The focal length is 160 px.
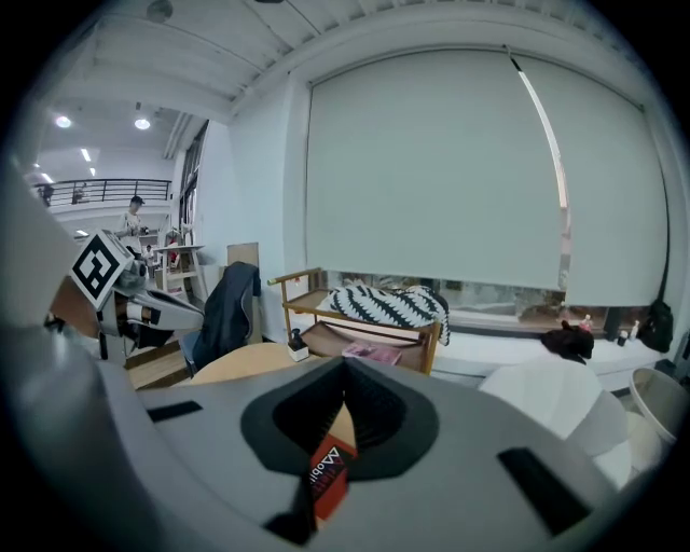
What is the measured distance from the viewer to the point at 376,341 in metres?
0.808

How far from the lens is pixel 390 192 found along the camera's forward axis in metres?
0.881

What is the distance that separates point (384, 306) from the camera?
0.497m

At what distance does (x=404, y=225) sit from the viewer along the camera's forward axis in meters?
0.883

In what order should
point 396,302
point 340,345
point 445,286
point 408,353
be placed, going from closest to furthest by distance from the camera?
point 396,302
point 408,353
point 340,345
point 445,286

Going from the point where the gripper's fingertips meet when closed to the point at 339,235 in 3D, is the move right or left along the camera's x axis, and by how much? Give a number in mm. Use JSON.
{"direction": "left", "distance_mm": 62}

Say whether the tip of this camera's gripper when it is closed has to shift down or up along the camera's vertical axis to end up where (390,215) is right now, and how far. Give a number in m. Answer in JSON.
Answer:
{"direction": "up", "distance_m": 0.425}

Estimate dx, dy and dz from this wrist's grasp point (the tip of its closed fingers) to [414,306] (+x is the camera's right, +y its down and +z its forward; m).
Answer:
(0.212, 0.038, 0.377)

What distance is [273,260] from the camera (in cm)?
115.4

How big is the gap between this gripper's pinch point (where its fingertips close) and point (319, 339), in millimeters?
782

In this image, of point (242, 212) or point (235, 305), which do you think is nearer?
point (235, 305)

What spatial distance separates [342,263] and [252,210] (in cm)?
90.4

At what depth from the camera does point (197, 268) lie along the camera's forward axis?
1413 mm

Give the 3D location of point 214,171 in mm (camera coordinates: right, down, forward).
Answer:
(-1779, -1395, 1531)

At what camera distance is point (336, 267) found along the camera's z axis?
3.740 feet

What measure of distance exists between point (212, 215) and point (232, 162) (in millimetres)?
728

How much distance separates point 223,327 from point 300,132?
148.1cm

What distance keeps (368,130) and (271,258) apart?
1.139 meters

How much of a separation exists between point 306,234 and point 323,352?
0.876 meters

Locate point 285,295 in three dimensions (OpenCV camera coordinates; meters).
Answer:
(-0.303, 0.086, 0.734)

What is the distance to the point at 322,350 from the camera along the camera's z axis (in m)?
0.711

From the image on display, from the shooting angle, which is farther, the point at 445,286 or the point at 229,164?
the point at 229,164

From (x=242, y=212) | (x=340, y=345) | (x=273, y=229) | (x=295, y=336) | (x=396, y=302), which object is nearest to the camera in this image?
(x=396, y=302)

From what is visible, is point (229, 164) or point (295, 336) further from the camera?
point (229, 164)

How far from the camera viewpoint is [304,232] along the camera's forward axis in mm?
1214

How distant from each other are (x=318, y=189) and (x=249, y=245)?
30.16 inches

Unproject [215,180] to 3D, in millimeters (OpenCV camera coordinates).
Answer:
(-1710, -1243, 1528)
